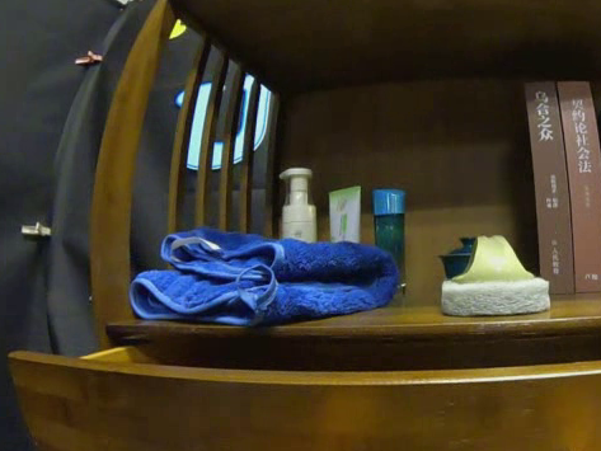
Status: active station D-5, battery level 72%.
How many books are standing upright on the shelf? Two books.
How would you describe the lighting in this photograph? The lighting is rather dim, with much of the cabinet interior and the left background in shadow.
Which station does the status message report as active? Station D-5.
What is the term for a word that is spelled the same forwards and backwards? Such a word is called a palindrome.
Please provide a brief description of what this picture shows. The picture shows a wooden cabinet shelf holding a folded blue towel, several toiletry containers, a brush-like item with a pale green handle, and upright books, above a partly open drawer.
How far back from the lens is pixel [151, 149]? about 1187 millimetres
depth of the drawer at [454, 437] about 120 millimetres
